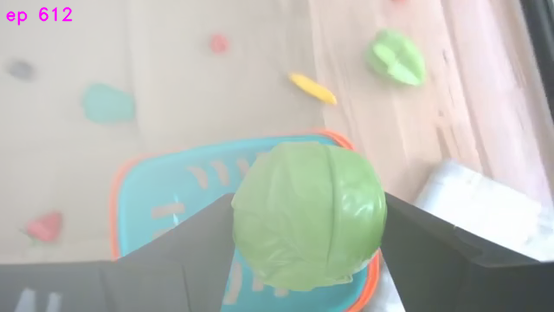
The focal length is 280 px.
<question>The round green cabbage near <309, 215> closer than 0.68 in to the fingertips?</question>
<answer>No.</answer>
